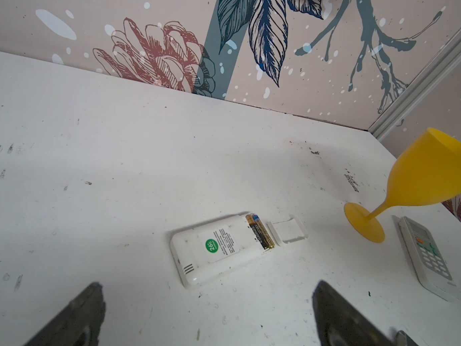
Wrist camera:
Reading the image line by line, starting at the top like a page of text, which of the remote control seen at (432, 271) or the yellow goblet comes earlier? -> the yellow goblet
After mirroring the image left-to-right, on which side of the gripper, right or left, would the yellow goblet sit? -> left
